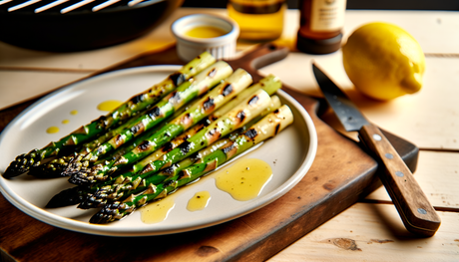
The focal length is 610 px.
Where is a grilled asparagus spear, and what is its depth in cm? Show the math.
Location: (89, 190)
Endpoints: (47, 206), (280, 83)
Span in pixels = √((280 − 47)² + (206 − 83)²) = 263 px
Real span ≈ 17.2 cm
Depth = focal length × real span / span in pixels = 610 × 17.2 / 263 = 39.9 cm
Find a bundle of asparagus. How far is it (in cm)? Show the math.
Location: (111, 118)
Endpoints: (3, 175), (215, 60)
Span in pixels = √((215 − 3)² + (175 − 60)²) = 241 px
Real span ≈ 17.8 cm
Depth = focal length × real span / span in pixels = 610 × 17.8 / 241 = 45.1 cm
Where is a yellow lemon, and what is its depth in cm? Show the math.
Location: (383, 61)
Endpoints: (347, 40), (421, 83)
Span in pixels = √((421 − 347)² + (83 − 40)²) = 86 px
Real span ≈ 6.8 cm
Depth = focal length × real span / span in pixels = 610 × 6.8 / 86 = 48.2 cm
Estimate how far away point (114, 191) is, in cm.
39.1
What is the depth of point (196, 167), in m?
0.411
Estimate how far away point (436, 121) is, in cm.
50.4
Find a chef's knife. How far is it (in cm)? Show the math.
Location: (386, 157)
Endpoints: (312, 64), (434, 233)
Span in pixels = √((434 − 312)² + (233 − 64)²) = 208 px
Real span ≈ 14.3 cm
Depth = focal length × real span / span in pixels = 610 × 14.3 / 208 = 41.9 cm
